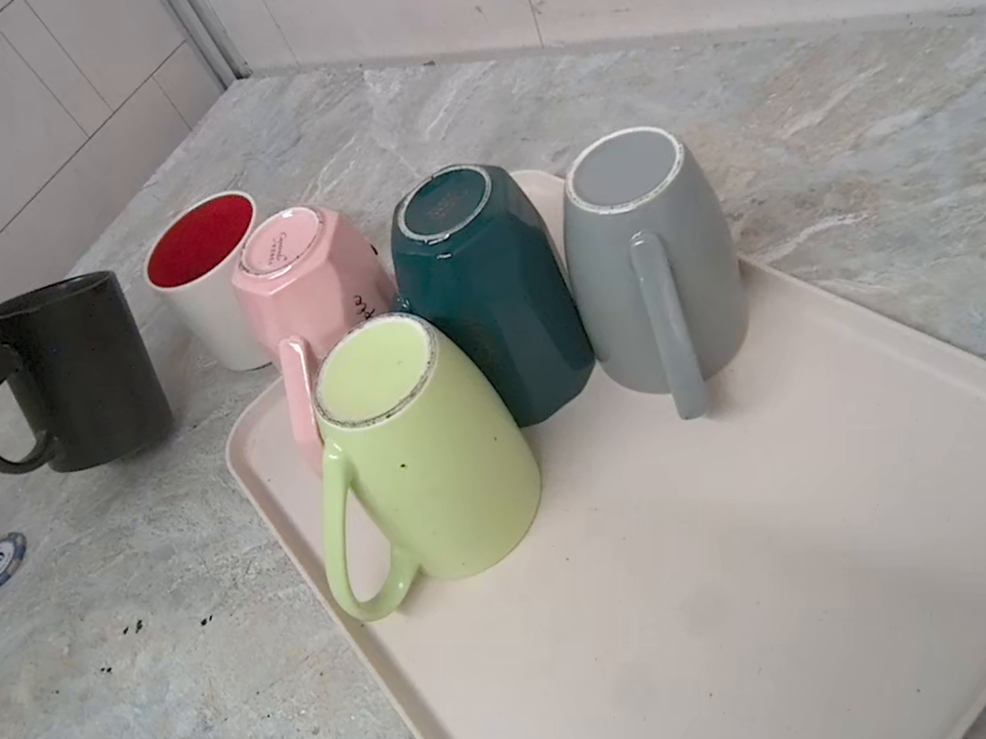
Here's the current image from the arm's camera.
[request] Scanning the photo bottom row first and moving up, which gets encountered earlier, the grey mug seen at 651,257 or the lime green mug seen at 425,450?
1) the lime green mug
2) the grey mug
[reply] 1
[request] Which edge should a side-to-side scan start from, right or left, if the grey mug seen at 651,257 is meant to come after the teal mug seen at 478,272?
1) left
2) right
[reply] 1
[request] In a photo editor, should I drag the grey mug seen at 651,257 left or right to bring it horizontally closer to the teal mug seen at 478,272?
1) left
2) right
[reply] 1
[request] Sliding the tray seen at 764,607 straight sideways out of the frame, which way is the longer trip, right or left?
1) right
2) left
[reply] 2
